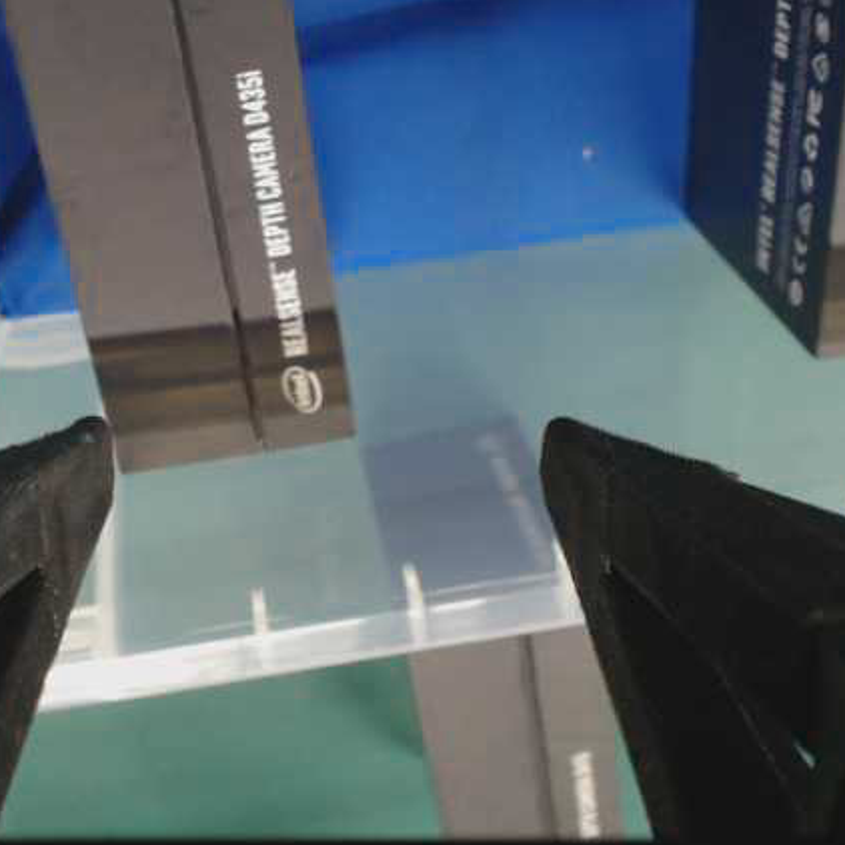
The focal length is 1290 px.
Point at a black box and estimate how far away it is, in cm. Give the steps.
Position in the image: (155, 35)
Opposite edges: (54, 201), (314, 162)
Size in the image = sqrt((314 - 54)**2 + (201 - 162)**2) = 263 px
Actual size ~ 5.1 cm
Depth = focal length * actual size / size in the image = 1290 * 5.1 / 263 = 25.0 cm
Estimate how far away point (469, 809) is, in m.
0.378
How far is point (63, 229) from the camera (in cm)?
25.5
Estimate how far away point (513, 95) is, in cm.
34.4
